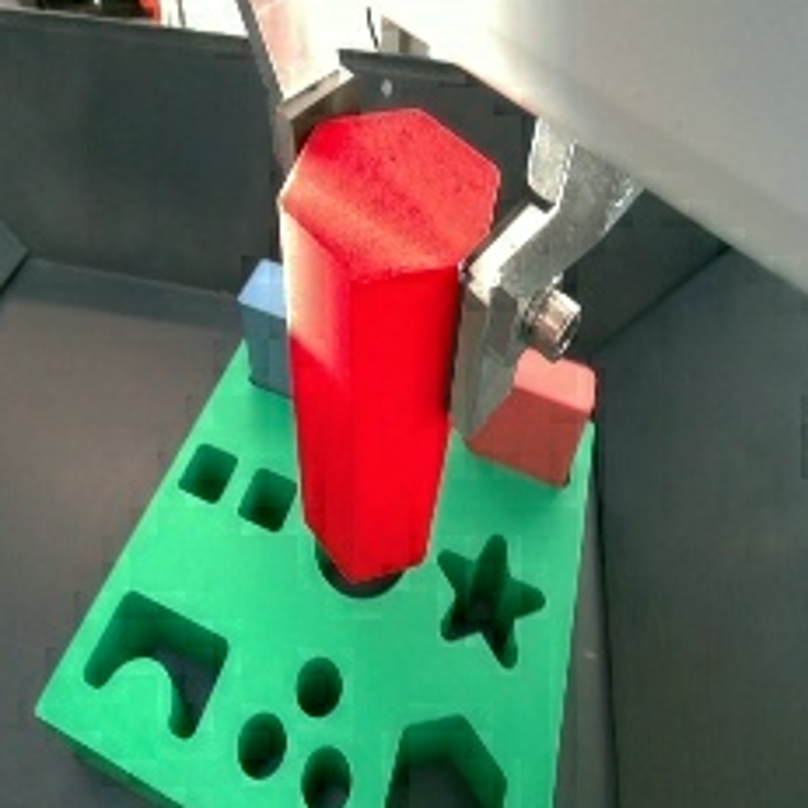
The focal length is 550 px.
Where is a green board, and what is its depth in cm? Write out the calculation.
Location: (232, 617)
Edges: (110, 577), (564, 678)
Apparent size = sqrt((564 - 110)**2 + (678 - 577)**2) = 465 px
Real size ~ 23.3 cm
Distance from the camera = focal length * real size / apparent size = 550 * 23.3 / 465 = 27.6 cm
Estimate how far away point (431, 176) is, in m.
0.13
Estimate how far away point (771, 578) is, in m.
0.26
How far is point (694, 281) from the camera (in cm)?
38.2
